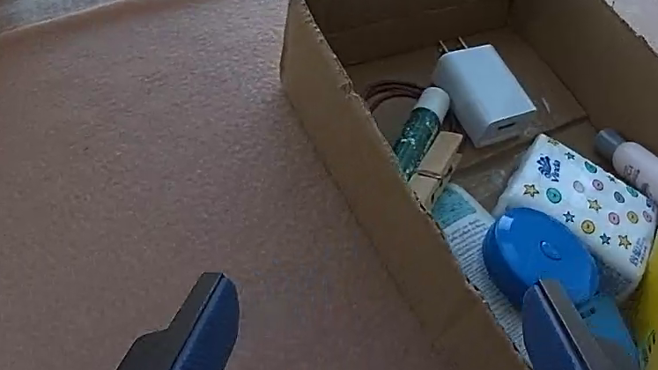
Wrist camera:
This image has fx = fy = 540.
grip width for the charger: 5.2 centimeters
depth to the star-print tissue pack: 22.9 centimeters
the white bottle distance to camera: 25.8 centimeters
